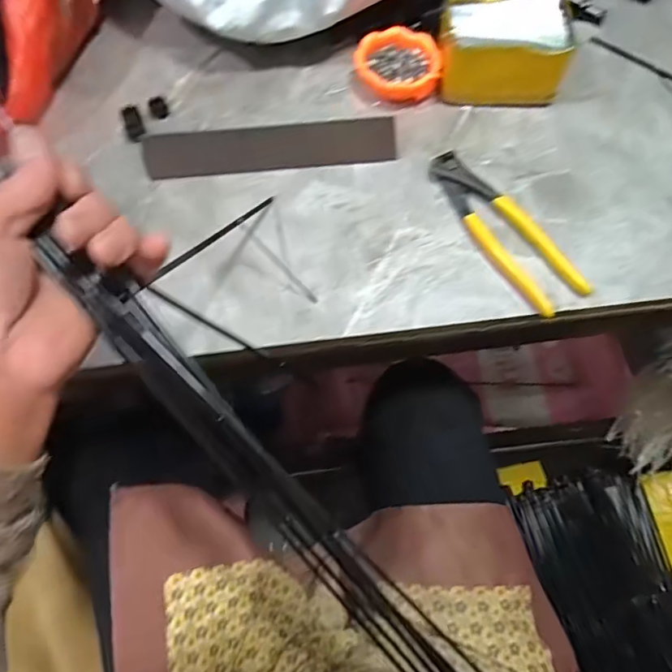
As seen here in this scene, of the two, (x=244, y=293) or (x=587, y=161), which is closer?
(x=244, y=293)

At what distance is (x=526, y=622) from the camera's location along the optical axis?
18.11 inches

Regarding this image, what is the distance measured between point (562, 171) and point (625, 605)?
0.883 m

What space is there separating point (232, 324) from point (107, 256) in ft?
0.554

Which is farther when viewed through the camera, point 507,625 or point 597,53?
point 597,53

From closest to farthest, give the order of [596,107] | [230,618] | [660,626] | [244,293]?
[244,293] → [230,618] → [596,107] → [660,626]

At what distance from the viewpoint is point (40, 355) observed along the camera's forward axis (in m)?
0.224

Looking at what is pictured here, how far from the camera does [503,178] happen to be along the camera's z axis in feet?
1.522

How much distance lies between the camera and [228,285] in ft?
1.341

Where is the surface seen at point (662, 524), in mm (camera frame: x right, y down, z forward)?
(678, 392, 1079)

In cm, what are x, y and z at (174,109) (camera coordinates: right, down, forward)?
(-15.1, -21.3, 48.8)

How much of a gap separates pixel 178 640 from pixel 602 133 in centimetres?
59.2

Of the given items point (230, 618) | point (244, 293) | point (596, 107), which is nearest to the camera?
point (244, 293)

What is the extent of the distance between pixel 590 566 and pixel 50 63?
1128 millimetres

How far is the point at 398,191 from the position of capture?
17.82 inches

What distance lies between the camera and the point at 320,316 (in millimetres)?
398

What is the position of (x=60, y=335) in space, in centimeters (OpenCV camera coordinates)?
(-12.4, 0.0, 23.3)

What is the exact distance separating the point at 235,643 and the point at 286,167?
1.362 feet

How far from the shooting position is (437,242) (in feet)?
1.414

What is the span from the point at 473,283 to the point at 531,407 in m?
0.884

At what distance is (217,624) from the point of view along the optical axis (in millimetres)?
453

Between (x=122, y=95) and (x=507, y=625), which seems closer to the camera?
(x=507, y=625)

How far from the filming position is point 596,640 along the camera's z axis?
918mm
